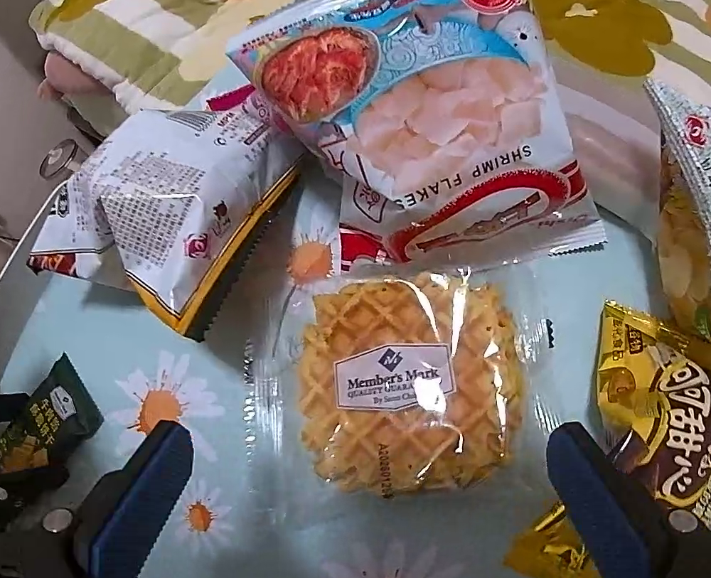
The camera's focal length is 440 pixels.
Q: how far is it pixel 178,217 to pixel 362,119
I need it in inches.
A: Around 3.0 in, point to point.
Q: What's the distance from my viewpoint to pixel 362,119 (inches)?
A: Pixel 362,119 sits about 5.3 in away.
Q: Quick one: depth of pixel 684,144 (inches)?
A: Maybe 4.6 in.
